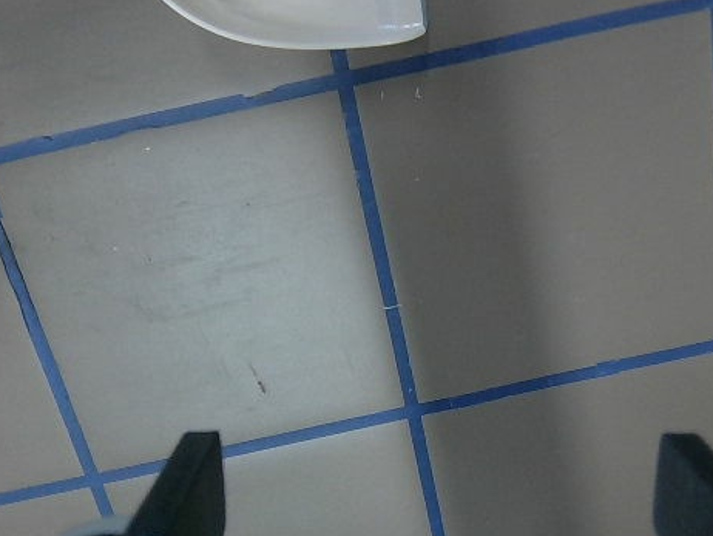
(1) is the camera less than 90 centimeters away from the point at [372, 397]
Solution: yes
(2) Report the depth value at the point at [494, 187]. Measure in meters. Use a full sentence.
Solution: Relative to the camera, the point at [494, 187] sits at a depth of 0.475 meters.
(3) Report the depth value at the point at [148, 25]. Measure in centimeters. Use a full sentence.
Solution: Measured from the camera, the point at [148, 25] is 45.0 centimeters away.
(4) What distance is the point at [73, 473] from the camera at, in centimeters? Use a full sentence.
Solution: The camera is separated from the point at [73, 473] by 50.5 centimeters.
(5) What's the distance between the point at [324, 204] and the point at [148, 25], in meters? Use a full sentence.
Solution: The vector from the point at [324, 204] to the point at [148, 25] has a length of 0.154 meters.
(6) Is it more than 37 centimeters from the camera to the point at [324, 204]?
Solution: yes
